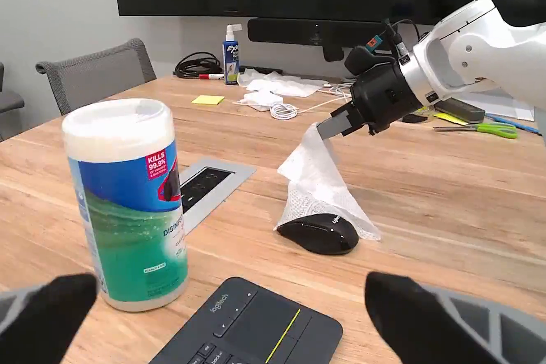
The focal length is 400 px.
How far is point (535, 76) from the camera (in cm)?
39.2
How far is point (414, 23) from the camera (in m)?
1.07
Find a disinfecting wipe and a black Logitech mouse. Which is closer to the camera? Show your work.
Disinfecting wipe: pixel (118, 140), depth ≈ 34.6 cm
Black Logitech mouse: pixel (326, 234), depth ≈ 50.9 cm
Compare the depths: 34.6 < 50.9
Closer to the camera: disinfecting wipe
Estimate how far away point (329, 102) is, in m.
1.12
